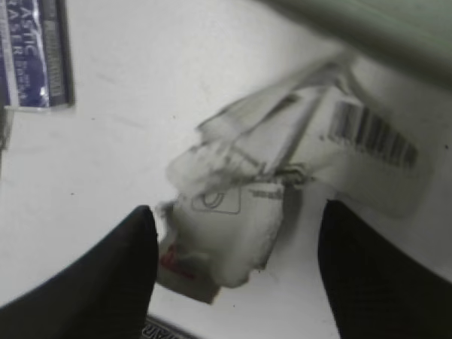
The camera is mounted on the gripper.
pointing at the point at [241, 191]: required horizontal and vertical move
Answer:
Adjust 0.0 in right and 0.4 in up.
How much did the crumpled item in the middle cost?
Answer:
The photo doesn't show what it cost, so I can't tell.
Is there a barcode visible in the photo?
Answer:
Yes, there is.
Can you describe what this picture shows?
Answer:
A blurry close-up of a crumpled, shiny, pale wrapper-like item with a barcode on a light surface, with dark gripper fingers at the bottom, part of a blue printed item at the upper left and a pale greenish shape at the upper right.
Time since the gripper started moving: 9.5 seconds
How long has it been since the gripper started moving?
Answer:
It has been 9.5 seconds since the gripper started moving.
